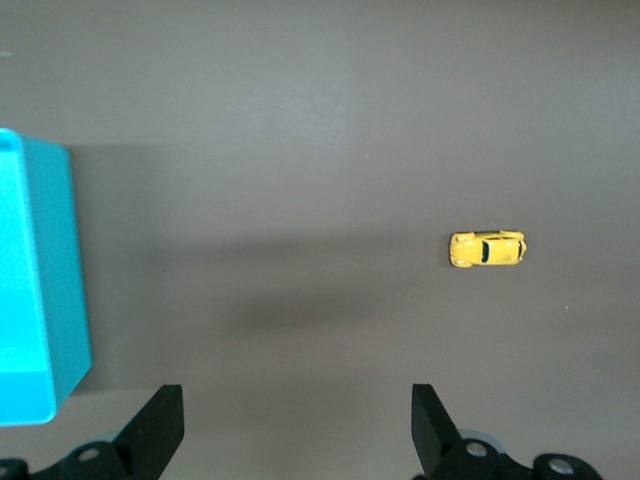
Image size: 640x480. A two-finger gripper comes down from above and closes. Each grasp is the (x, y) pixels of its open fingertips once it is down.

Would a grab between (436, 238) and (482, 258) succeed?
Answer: No

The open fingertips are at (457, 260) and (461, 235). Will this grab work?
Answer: No

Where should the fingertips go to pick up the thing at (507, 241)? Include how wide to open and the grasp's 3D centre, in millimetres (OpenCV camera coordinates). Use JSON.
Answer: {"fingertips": [[481, 267], [484, 224]], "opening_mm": 59, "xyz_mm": [216, 3, 523]}

